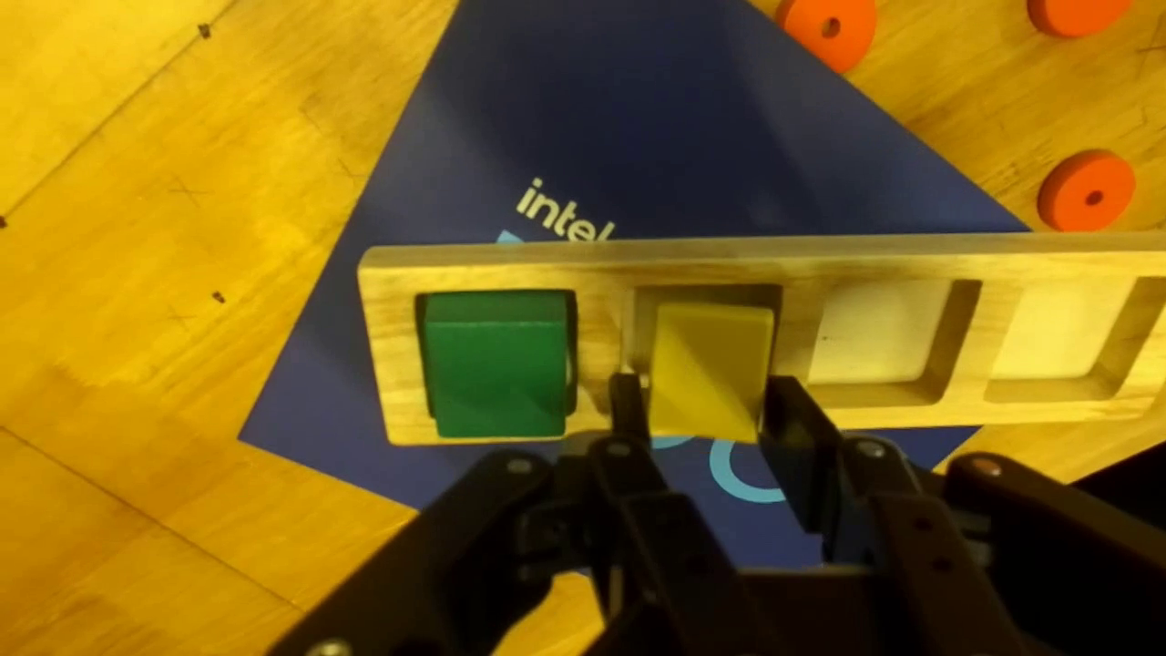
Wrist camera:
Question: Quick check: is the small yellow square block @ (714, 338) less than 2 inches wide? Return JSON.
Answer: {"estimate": true}

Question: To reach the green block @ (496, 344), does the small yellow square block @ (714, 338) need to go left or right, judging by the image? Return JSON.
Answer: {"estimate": "left"}

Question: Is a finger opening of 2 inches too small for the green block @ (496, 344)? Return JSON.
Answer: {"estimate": false}

